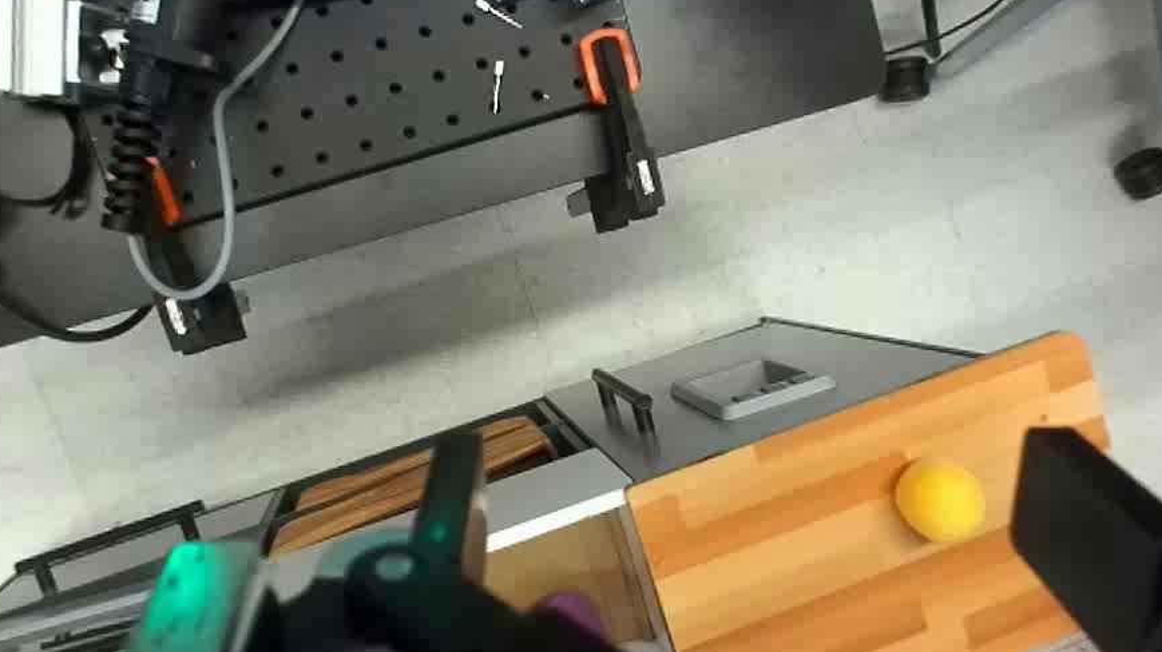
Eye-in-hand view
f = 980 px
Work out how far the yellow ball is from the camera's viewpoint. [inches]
The distance from the camera to the yellow ball is 28.0 inches.
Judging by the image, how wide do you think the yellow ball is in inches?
The estimated width of the yellow ball is 2.4 inches.
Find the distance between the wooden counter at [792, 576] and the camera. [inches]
The wooden counter is at a depth of 29.3 inches.
